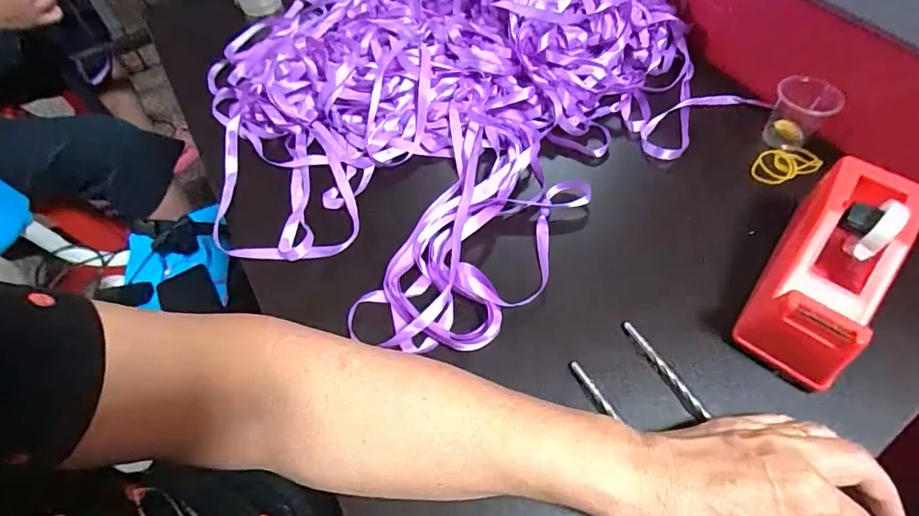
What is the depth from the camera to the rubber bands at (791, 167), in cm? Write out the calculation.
Opposite edges: (750, 166), (821, 166)
Real span across the view ≈ 6.4 cm
Apparent span = 821 - 750 = 71 px
Focal length ≈ 480 px
Depth = focal length · real span / apparent span = 480 · 6.4 / 71 = 43.3 cm
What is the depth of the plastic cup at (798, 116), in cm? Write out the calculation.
Opposite edges: (772, 107), (843, 107)
Real span across the view ≈ 6.5 cm
Apparent span = 843 - 772 = 71 px
Depth = focal length · real span / apparent span = 480 · 6.5 / 71 = 43.9 cm
